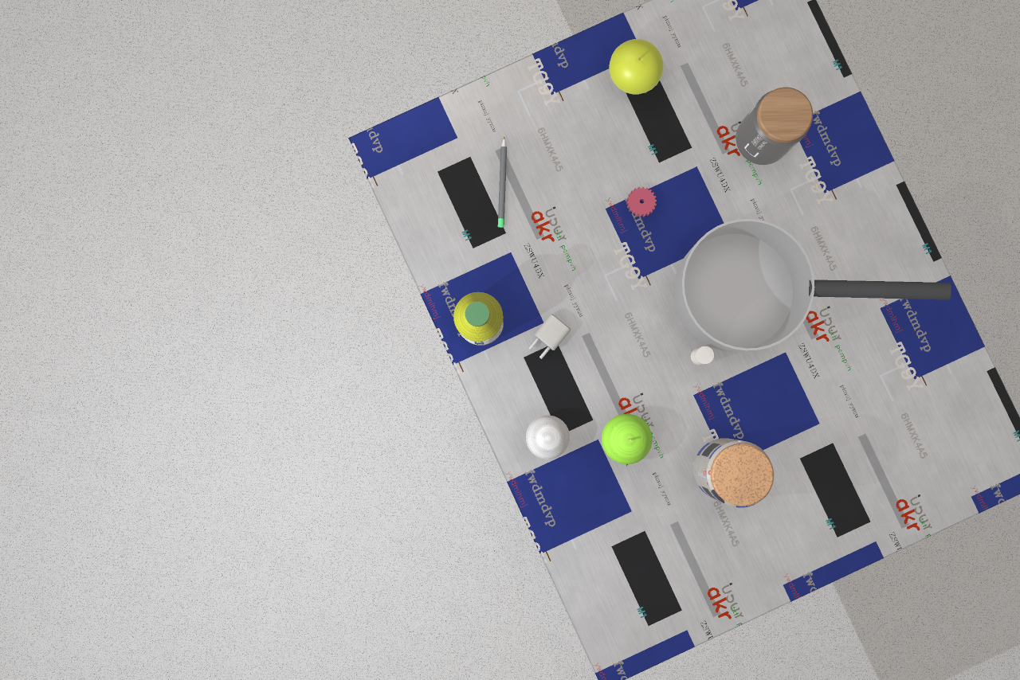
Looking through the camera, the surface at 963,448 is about 1.54m away.
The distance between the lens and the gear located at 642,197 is 1.55m.
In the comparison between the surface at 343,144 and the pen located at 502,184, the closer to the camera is the pen located at 502,184.
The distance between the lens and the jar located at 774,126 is 1.43m.
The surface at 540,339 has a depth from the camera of 1.53m.
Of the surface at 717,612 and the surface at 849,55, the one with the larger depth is the surface at 849,55.
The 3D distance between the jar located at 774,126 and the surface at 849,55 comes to 0.95m.
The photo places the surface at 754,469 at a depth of 1.41m.
